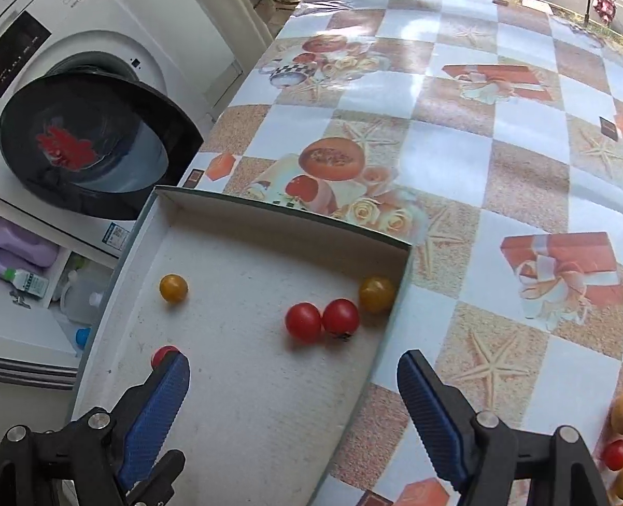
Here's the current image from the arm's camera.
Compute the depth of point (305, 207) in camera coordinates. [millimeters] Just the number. 229
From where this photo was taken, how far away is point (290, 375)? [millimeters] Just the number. 185
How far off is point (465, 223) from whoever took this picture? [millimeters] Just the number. 189
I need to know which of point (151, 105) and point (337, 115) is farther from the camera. point (151, 105)
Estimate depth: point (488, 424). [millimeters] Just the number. 67
